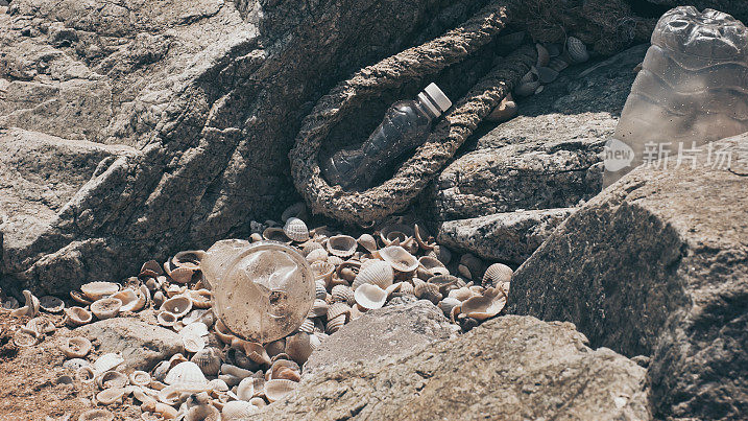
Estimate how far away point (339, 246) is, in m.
4.059
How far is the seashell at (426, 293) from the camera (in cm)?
366.2
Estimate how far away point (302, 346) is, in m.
3.348
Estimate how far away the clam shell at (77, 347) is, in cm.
329.1
